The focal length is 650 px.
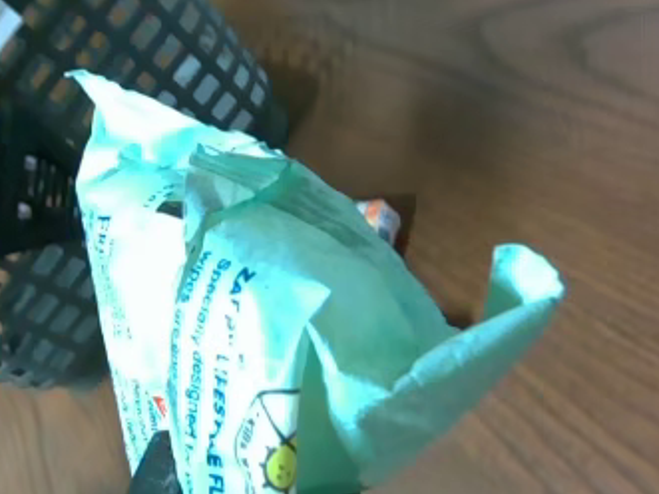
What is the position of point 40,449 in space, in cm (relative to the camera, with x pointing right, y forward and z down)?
(-26.4, 55.8, 18.7)

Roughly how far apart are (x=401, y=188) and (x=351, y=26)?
21.6cm

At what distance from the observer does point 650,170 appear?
0.363m

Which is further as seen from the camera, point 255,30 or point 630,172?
point 255,30

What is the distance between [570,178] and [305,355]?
0.355 meters

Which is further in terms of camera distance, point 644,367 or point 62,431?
point 62,431

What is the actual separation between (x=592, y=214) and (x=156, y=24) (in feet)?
1.007

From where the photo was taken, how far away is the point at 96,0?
41.2cm

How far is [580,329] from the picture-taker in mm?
341

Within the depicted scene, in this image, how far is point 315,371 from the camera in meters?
0.065

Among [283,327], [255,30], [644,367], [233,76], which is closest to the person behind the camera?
[283,327]

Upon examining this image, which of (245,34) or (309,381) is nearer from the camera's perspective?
(309,381)

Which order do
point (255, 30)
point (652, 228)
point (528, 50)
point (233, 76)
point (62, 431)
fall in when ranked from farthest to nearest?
point (255, 30), point (62, 431), point (233, 76), point (528, 50), point (652, 228)

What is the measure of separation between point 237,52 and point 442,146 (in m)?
0.181

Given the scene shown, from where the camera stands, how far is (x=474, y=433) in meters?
0.343

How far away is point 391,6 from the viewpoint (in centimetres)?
58.0

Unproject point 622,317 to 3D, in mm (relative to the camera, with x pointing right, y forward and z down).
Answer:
(136, 333, 33)

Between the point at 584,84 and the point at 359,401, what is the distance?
0.396m

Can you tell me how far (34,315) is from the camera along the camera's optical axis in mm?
480

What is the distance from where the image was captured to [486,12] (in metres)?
0.502

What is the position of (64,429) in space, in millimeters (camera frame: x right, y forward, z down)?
(-238, 551, 165)

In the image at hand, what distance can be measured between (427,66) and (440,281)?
7.52 inches

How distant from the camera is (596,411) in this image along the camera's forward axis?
31.8 cm
